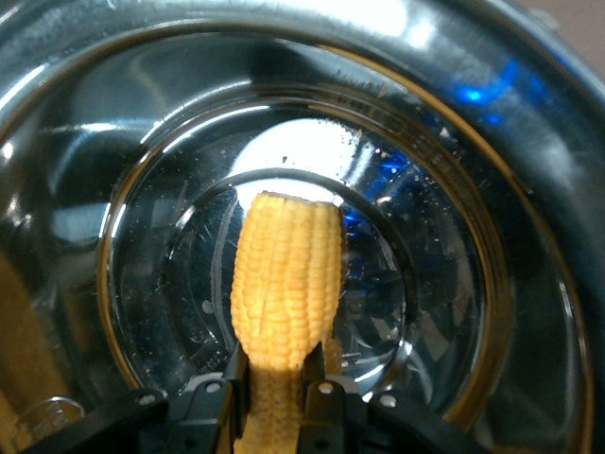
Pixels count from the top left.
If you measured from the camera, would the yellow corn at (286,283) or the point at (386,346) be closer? the yellow corn at (286,283)
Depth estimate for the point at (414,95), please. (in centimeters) 12.9 cm
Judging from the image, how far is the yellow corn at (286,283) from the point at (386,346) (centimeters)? 9.2 cm
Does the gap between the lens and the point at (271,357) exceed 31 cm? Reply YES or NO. NO
